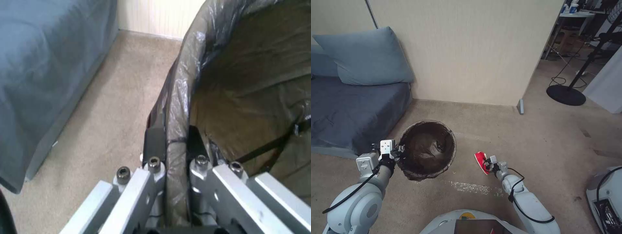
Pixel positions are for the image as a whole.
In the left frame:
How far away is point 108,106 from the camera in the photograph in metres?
0.689

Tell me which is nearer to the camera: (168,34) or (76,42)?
(76,42)

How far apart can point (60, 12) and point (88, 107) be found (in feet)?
0.960

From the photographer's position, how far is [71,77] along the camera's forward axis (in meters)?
0.541

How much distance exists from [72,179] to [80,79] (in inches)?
10.55

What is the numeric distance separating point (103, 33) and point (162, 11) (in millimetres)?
356

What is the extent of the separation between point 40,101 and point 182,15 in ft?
2.419

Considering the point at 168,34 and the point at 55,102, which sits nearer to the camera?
the point at 55,102

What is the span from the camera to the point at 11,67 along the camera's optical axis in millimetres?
360

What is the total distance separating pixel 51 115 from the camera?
1.570ft

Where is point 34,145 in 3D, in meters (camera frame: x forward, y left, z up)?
(0.438, 0.334, -0.054)

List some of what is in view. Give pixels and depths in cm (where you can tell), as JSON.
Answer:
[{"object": "blue-grey sofa", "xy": [42, 74], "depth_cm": 42.8}, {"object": "trash bin", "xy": [246, 98]}]

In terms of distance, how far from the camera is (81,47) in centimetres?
56.9

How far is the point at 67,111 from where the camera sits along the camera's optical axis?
635mm

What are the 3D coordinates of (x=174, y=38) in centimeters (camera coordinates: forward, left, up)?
(95.5, -11.4, 36.1)

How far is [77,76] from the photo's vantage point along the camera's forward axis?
569mm

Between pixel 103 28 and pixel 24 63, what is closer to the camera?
pixel 24 63

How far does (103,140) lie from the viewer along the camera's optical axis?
613 millimetres
